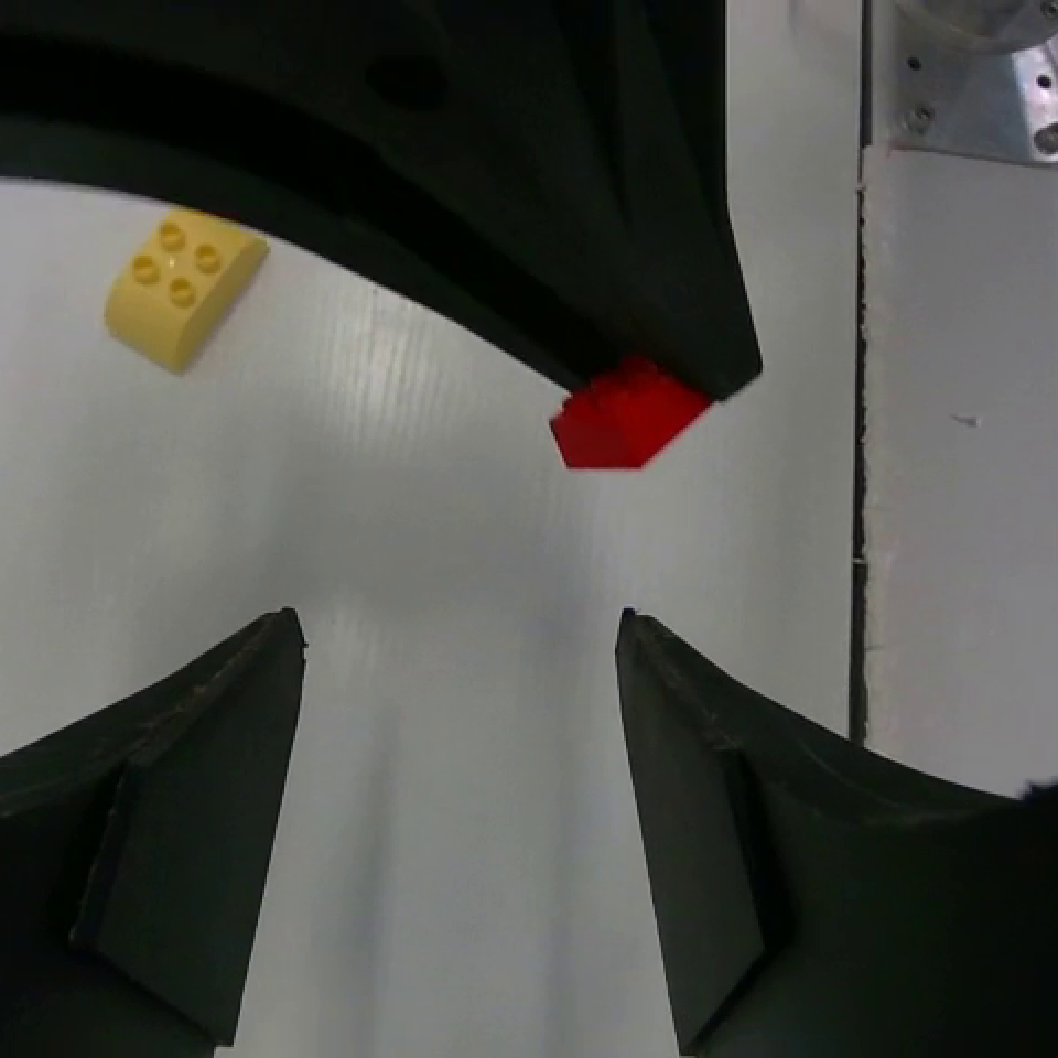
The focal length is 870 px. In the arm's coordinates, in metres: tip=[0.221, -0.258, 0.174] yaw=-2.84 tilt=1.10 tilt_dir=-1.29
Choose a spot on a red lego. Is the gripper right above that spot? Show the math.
Red lego: pixel (622, 419)
Where the gripper would land: (457, 686)
Gap right in the picture ≈ 0.025 m
Gap up in the picture ≈ 0.031 m
Picture right, in the arm's axes = (cos(yaw), sin(yaw)) = (cos(-2.84), sin(-2.84)) = (-0.955, -0.297)
Picture up, in the arm's axes = (-sin(yaw), cos(yaw)) = (0.297, -0.955)
Move = gap right × picture right + gap up × picture up = 0.025 × (-0.955, -0.297) + 0.031 × (0.297, -0.955) = (-0.015, -0.037) m
New position = tip + move = (0.221, -0.258) + (-0.015, -0.037) = (0.206, -0.295) m
Length of the move = √((-0.015)² + (-0.037)²) = 0.040 m
Lined up (within 0.02 m)? 0.040 ≥ 0.02, so no
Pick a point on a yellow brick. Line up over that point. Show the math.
Yellow brick: pixel (186, 276)
Where the gripper would land: (457, 686)
Gap right in the picture ≈ -0.101 m
Gap up in the picture ≈ 0.148 m
Picture right, in the arm's axes = (cos(yaw), sin(yaw)) = (cos(-2.84), sin(-2.84)) = (-0.955, -0.297)
Picture up, in the arm's axes = (-sin(yaw), cos(yaw)) = (0.297, -0.955)
Move = gap right × picture right + gap up × picture up = -0.101 × (-0.955, -0.297) + 0.148 × (0.297, -0.955) = (0.140, -0.111) m
New position = tip + move = (0.221, -0.258) + (0.140, -0.111) = (0.361, -0.369) m
Length of the move = √(0.140² + (-0.111)²) = 0.179 m
Lined up before the move (within 0.02 m)? 0.179 ≥ 0.02, so no
